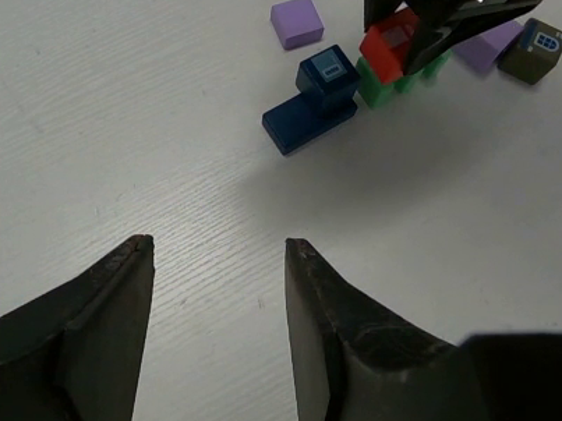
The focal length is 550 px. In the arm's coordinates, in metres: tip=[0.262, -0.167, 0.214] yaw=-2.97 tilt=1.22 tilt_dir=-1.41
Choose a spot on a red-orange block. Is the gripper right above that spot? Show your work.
Red-orange block: at (384, 46)
Spot straight below the gripper: (214, 323)
Offset right in the image ~ 0.096 m
Offset up in the image ~ 0.151 m
Image right, in the arm's axes = (cos(yaw), sin(yaw)) = (cos(-2.97), sin(-2.97)) = (-0.985, -0.171)
Image up, in the arm's axes = (-sin(yaw), cos(yaw)) = (0.171, -0.985)
Move = offset right * image right + offset up * image up = 0.096 * (-0.985, -0.171) + 0.151 * (0.171, -0.985) = (-0.069, -0.165) m
New position = tip + move = (0.262, -0.167) + (-0.069, -0.165) = (0.193, -0.332) m
Length of the move = sqrt((-0.069)**2 + (-0.165)**2) = 0.179 m
Lined up (within 0.02 m)? 0.179 >= 0.02, so no
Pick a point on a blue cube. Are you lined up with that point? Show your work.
Blue cube: at (328, 78)
Spot straight below the gripper: (214, 323)
Offset right in the image ~ 0.069 m
Offset up in the image ~ 0.146 m
Image right, in the arm's axes = (cos(yaw), sin(yaw)) = (cos(-2.97), sin(-2.97)) = (-0.985, -0.171)
Image up, in the arm's axes = (-sin(yaw), cos(yaw)) = (0.171, -0.985)
Move = offset right * image right + offset up * image up = 0.069 * (-0.985, -0.171) + 0.146 * (0.171, -0.985) = (-0.043, -0.156) m
New position = tip + move = (0.262, -0.167) + (-0.043, -0.156) = (0.219, -0.323) m
Length of the move = sqrt((-0.043)**2 + (-0.156)**2) = 0.162 m
Lined up (within 0.02 m)? 0.162 >= 0.02, so no
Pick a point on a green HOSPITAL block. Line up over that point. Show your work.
Green HOSPITAL block: at (375, 92)
Spot straight below the gripper: (214, 323)
Offset right in the image ~ 0.106 m
Offset up in the image ~ 0.151 m
Image right, in the arm's axes = (cos(yaw), sin(yaw)) = (cos(-2.97), sin(-2.97)) = (-0.985, -0.171)
Image up, in the arm's axes = (-sin(yaw), cos(yaw)) = (0.171, -0.985)
Move = offset right * image right + offset up * image up = 0.106 * (-0.985, -0.171) + 0.151 * (0.171, -0.985) = (-0.079, -0.167) m
New position = tip + move = (0.262, -0.167) + (-0.079, -0.167) = (0.183, -0.334) m
Length of the move = sqrt((-0.079)**2 + (-0.167)**2) = 0.185 m
Lined up already (within 0.02 m)? 0.185 >= 0.02, so no
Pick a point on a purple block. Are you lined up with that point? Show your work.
Purple block: at (297, 25)
Spot straight below the gripper: (214, 323)
Offset right in the image ~ 0.055 m
Offset up in the image ~ 0.207 m
Image right, in the arm's axes = (cos(yaw), sin(yaw)) = (cos(-2.97), sin(-2.97)) = (-0.985, -0.171)
Image up, in the arm's axes = (-sin(yaw), cos(yaw)) = (0.171, -0.985)
Move = offset right * image right + offset up * image up = 0.055 * (-0.985, -0.171) + 0.207 * (0.171, -0.985) = (-0.019, -0.213) m
New position = tip + move = (0.262, -0.167) + (-0.019, -0.213) = (0.243, -0.380) m
Length of the move = sqrt((-0.019)**2 + (-0.213)**2) = 0.214 m
Lined up (within 0.02 m)? 0.214 >= 0.02, so no
